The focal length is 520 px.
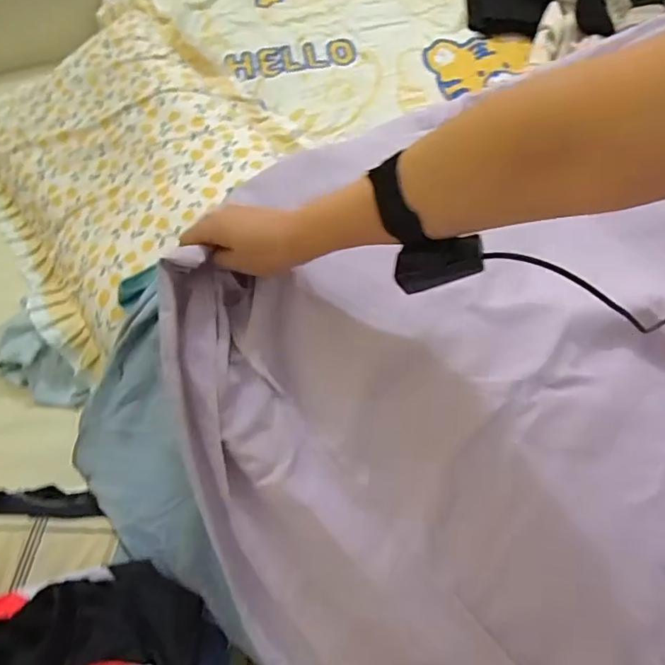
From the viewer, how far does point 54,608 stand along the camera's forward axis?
485 mm

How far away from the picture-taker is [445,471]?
0.425 meters

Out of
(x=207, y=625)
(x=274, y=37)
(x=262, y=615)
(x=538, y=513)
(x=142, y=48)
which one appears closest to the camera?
(x=538, y=513)

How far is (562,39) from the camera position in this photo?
39.27 inches

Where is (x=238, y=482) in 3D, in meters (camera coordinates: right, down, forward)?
(-0.081, 0.131, 0.458)

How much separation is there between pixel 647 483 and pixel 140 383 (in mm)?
509

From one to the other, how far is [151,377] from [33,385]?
0.399 meters

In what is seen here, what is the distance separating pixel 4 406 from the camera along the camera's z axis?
867mm

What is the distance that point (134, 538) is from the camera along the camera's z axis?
21.59 inches

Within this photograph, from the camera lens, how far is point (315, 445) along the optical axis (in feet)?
1.487

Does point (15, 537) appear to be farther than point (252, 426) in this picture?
Yes

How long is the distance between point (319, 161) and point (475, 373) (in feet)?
1.061

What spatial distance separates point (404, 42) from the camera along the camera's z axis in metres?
1.097

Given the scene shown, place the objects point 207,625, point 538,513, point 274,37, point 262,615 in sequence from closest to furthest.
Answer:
point 538,513
point 262,615
point 207,625
point 274,37

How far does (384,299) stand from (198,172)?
0.514 metres

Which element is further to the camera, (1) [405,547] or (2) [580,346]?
(2) [580,346]

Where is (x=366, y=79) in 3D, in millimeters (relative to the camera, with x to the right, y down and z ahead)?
(74, -525, 1055)

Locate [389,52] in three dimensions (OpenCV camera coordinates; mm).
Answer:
(125, -603, 1091)

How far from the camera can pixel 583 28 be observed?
3.326 feet

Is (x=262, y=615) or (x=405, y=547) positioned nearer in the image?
(x=405, y=547)

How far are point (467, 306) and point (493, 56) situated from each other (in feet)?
2.704

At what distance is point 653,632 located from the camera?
38.4 cm

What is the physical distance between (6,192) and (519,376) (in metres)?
1.059
